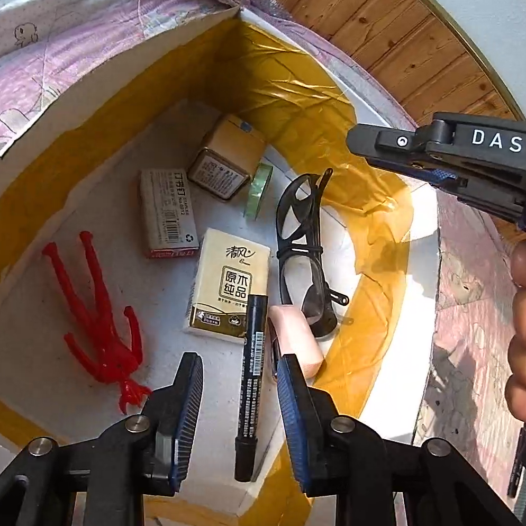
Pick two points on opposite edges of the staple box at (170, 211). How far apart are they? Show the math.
True span ≈ 3.9 cm
Edge pixels: (141, 215), (193, 209)
Span in the image = √((193 − 141)² + (215 − 209)²) = 52 px
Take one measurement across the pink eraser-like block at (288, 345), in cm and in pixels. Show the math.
True span ≈ 3.0 cm
Edge pixels: (275, 352), (311, 333)
Span in the image = √((311 − 275)² + (352 − 333)²) = 41 px
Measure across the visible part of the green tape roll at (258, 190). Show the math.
True span ≈ 5.1 cm
Edge pixels: (246, 221), (267, 162)
Span in the image = √((267 − 246)² + (221 − 162)²) = 63 px
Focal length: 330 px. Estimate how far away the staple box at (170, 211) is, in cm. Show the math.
Distance = focal length × true span / span in the image = 330 × 3.9 / 52 = 24.8 cm
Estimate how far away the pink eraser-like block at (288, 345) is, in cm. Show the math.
Distance = focal length × true span / span in the image = 330 × 3.0 / 41 = 24.1 cm
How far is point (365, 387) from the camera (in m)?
0.184
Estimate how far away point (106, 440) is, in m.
0.070
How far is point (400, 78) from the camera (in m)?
0.473
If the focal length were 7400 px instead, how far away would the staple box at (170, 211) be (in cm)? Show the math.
Distance = focal length × true span / span in the image = 7400 × 3.9 / 52 = 555.0 cm
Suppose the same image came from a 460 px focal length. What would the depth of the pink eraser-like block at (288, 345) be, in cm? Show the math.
Distance = focal length × true span / span in the image = 460 × 3.0 / 41 = 33.7 cm
